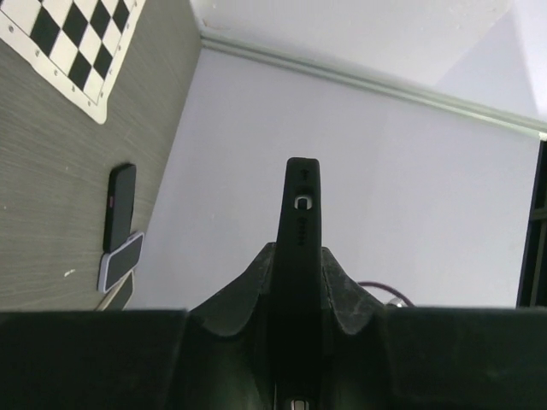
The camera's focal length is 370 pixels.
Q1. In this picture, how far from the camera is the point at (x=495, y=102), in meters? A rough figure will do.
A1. around 0.89m

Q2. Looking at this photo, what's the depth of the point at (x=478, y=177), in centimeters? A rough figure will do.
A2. around 93cm

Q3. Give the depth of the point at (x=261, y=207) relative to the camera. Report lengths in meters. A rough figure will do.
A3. around 0.90m

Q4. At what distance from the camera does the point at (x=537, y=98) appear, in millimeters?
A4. around 829mm

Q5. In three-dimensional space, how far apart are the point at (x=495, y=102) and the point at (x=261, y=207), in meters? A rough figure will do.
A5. around 0.65m

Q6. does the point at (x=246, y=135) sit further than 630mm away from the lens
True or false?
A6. true

